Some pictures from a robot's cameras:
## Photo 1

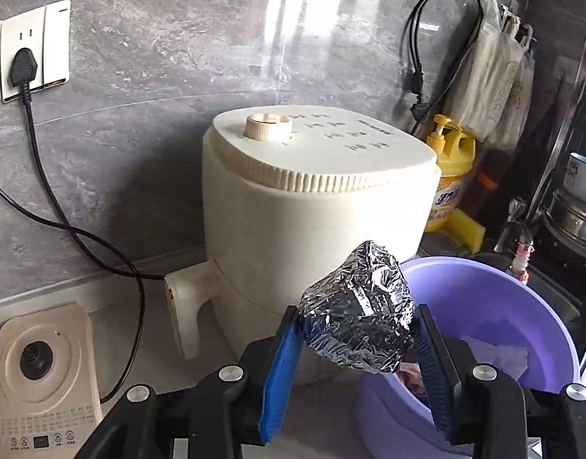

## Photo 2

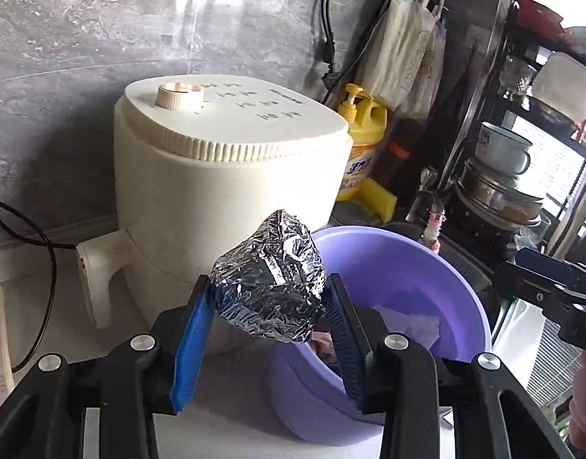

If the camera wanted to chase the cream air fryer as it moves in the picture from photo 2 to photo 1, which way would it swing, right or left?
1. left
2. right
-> 2. right
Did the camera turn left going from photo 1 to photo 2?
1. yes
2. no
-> 2. no
